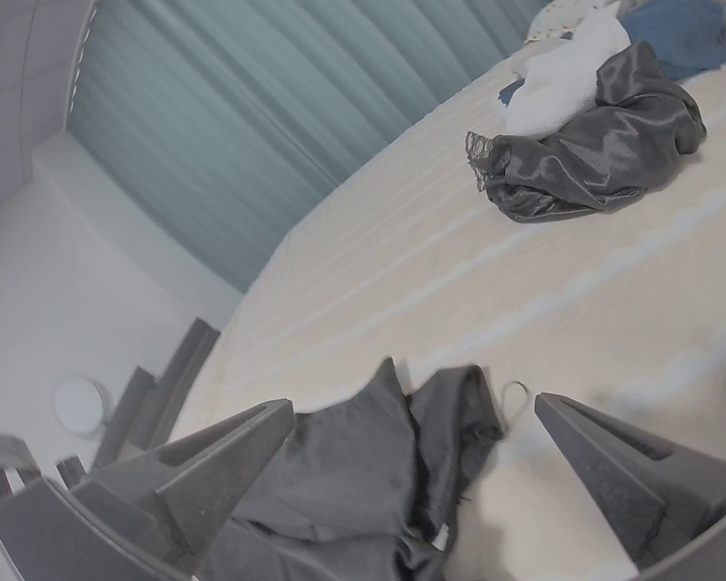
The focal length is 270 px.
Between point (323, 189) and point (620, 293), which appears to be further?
point (323, 189)

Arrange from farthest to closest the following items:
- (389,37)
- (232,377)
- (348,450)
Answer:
(389,37), (232,377), (348,450)

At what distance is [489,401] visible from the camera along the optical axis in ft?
0.454

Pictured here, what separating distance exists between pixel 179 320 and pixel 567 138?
2.667 m

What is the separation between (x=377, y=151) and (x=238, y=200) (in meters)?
1.079

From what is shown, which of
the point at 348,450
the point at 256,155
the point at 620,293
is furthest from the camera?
the point at 256,155

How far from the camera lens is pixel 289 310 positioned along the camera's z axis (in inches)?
22.95

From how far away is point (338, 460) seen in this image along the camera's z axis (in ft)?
0.656

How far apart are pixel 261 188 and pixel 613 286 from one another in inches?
75.81

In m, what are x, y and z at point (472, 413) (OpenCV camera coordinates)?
(0.059, 0.070, 0.133)

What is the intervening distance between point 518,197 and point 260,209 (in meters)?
1.919

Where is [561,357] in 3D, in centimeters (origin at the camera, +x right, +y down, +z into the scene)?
(11.0, 4.0, 12.3)

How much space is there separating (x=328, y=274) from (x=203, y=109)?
1.675m

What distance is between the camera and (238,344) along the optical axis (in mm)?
786

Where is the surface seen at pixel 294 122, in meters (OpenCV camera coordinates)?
(-0.420, -0.942, 1.352)

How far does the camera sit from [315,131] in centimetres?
137.1

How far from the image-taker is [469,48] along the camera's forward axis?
0.902m

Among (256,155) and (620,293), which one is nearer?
(620,293)

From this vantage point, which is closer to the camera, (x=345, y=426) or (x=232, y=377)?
(x=345, y=426)

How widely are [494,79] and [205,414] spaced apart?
128.0 cm

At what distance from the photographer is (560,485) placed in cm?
8.8

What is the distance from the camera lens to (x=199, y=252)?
225.1 cm

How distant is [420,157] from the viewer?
22.69 inches
